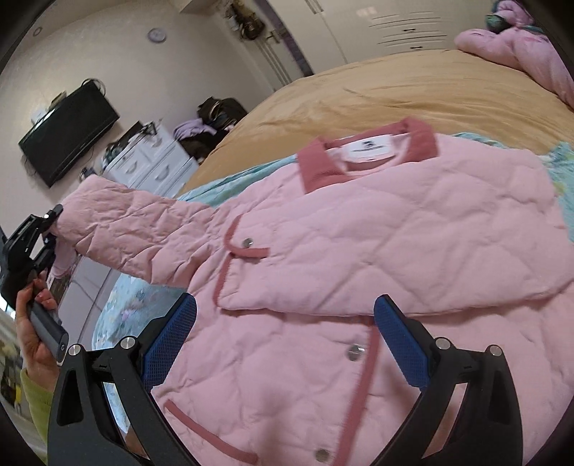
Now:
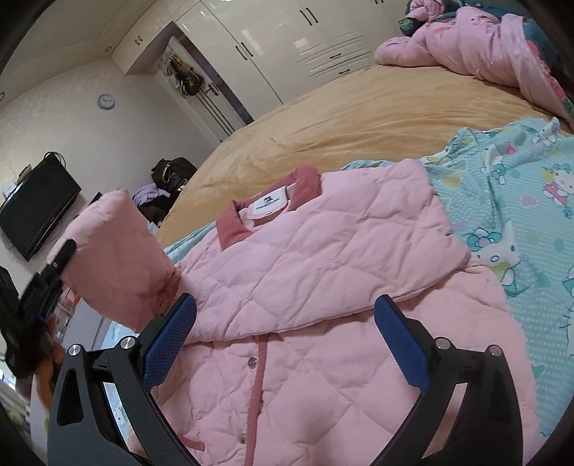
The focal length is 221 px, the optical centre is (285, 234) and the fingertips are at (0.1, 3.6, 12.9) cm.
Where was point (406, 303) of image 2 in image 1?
[538, 302]
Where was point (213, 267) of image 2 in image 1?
[298, 210]
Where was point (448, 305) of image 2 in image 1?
[568, 313]
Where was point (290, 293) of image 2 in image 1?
[437, 265]
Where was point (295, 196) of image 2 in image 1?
[413, 147]
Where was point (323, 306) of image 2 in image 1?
[476, 290]
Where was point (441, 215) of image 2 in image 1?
[562, 220]
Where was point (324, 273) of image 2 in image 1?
[475, 247]
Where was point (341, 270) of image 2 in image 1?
[494, 249]
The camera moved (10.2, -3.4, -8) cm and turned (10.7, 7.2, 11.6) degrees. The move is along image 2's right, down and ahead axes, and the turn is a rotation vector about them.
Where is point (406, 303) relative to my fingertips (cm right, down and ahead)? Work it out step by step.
Same point in image 1: (538, 302)
Lens distortion: too large to triangulate
Depth ≈ 18.2 cm
Right of the camera ≈ 11.6 cm
Down from the camera ≈ 6.6 cm
Offset = (right, down, depth) - fingertips = (11.6, 6.6, 18.2) - (0.1, 3.6, 12.9) = (11.5, 3.0, 5.3) cm
If I closed now, would that point be between the fingertips? no
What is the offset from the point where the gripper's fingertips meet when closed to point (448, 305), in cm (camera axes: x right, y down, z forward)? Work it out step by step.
Same point in image 1: (568, 313)
Lens distortion: too large to triangulate
Depth ≈ 15.1 cm
Right of the camera ≈ 14.6 cm
Down from the camera ≈ 6.4 cm
Offset = (right, down, depth) - fingertips = (14.6, 6.4, 15.1) - (0.1, 3.6, 12.9) = (14.5, 2.8, 2.2) cm
If I closed now, would that point be between the fingertips? no
